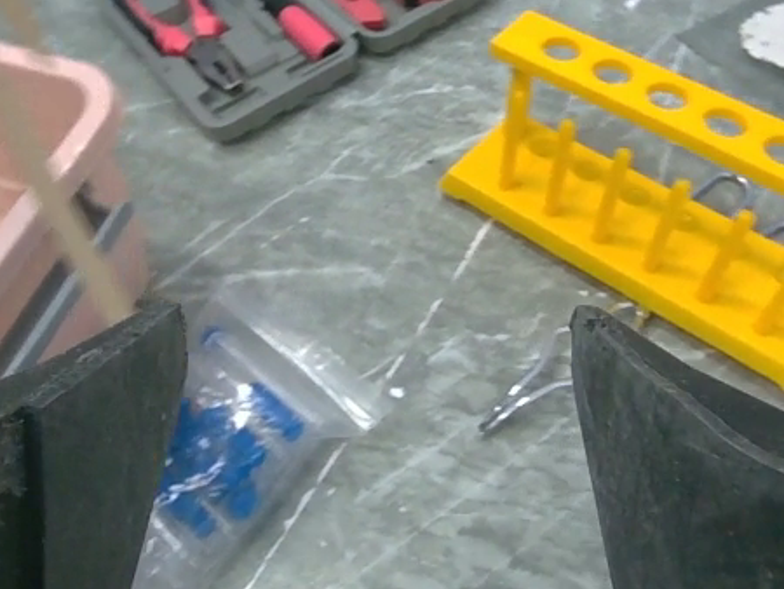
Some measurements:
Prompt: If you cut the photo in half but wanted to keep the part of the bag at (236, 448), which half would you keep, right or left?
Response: left

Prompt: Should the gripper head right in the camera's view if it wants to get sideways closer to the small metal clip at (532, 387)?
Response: yes

